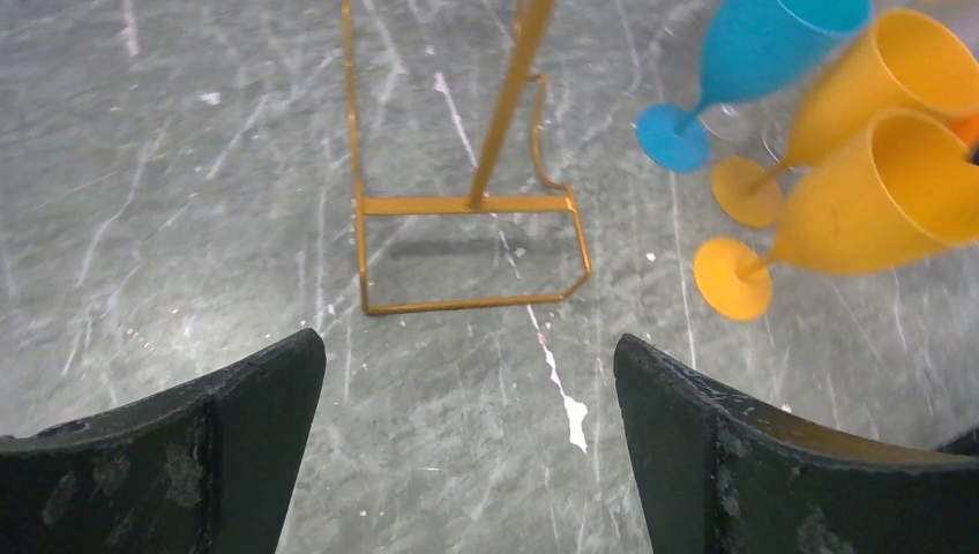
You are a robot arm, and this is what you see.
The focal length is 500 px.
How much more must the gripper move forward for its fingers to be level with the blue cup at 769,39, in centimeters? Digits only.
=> 23.5
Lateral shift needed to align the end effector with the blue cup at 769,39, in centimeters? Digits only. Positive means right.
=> 18.1
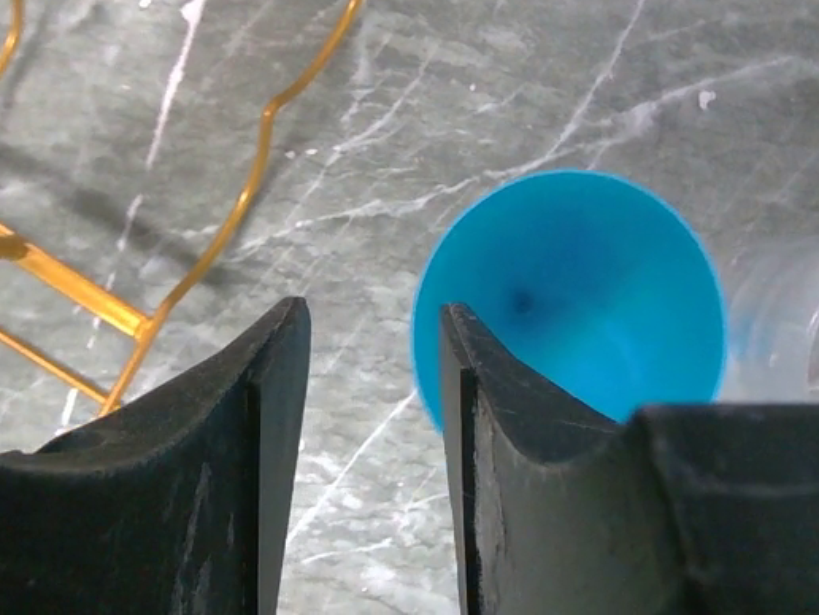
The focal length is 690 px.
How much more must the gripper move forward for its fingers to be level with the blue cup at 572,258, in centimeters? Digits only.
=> 7.1
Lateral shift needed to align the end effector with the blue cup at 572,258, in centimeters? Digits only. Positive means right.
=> 6.8
